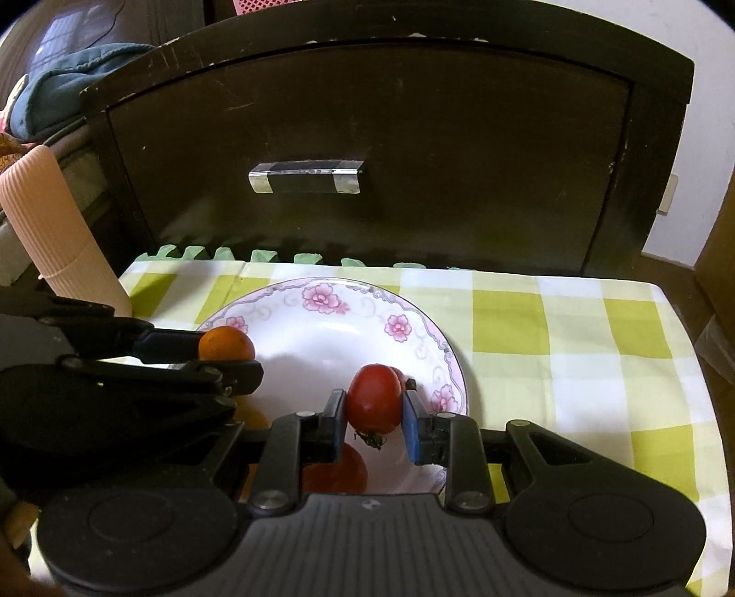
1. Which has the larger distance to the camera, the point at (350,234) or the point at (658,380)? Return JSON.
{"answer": "point at (350,234)"}
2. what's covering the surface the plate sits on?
a yellow-green and white checked cloth
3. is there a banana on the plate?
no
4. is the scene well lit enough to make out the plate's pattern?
yes, it's clear enough
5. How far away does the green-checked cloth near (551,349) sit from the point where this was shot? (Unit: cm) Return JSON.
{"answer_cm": 21.2}
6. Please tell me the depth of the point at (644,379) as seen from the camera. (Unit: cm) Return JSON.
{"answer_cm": 18.1}
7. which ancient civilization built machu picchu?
the inca
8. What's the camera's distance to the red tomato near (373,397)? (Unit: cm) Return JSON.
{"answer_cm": 13.5}
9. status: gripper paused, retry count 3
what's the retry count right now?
3
